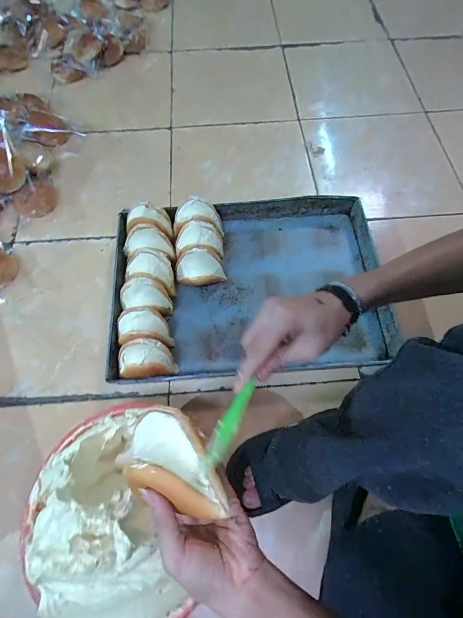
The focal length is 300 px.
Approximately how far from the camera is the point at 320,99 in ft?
3.231

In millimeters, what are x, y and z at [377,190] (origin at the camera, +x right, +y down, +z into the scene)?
(411, -333, 854)

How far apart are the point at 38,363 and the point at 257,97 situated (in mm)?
1022

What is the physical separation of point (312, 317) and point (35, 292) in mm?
682

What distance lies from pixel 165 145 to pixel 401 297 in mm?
863

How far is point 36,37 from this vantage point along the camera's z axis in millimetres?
1106

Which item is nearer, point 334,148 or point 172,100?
point 334,148

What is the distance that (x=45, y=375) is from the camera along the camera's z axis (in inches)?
25.35

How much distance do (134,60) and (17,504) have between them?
1.390 m

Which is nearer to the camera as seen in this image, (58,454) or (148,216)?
(58,454)

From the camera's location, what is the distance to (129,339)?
1.936ft

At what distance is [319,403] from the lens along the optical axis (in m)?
0.621

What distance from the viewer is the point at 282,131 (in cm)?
90.1

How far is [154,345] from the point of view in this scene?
1.922 feet

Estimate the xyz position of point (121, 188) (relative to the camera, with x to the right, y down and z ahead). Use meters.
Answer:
(-0.316, -0.348, 0.877)

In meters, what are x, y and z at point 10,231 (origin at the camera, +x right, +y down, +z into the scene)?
(-0.566, -0.198, 0.781)

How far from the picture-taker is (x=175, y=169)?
945 millimetres

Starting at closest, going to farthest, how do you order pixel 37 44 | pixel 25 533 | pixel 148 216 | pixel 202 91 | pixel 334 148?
1. pixel 25 533
2. pixel 148 216
3. pixel 334 148
4. pixel 202 91
5. pixel 37 44

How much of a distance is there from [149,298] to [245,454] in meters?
0.361

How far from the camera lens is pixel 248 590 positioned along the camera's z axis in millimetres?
261

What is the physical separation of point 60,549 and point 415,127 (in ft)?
4.217

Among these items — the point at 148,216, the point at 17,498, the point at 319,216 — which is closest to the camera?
the point at 17,498

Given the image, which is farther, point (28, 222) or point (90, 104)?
point (90, 104)
